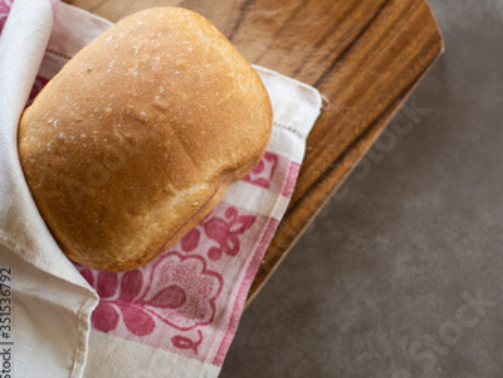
Query: Can the hand, opened 0.07 m, get around the loaf of bread?
a: No
b: Yes
Result: a
